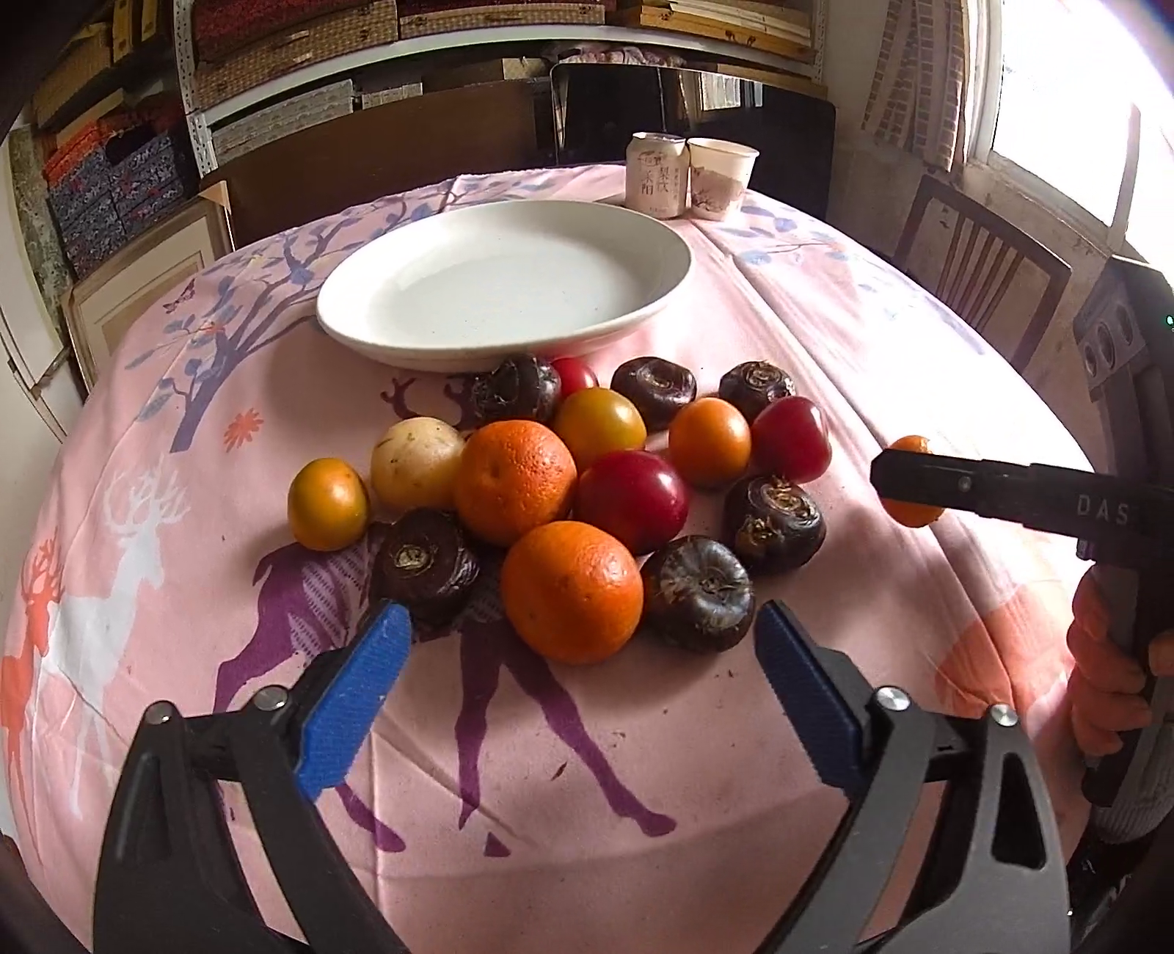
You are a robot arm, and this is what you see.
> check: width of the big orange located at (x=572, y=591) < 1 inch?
no
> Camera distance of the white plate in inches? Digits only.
11.5
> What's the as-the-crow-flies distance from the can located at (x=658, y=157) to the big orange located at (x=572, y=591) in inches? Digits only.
16.4
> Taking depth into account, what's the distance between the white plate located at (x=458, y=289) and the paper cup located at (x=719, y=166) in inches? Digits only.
11.2
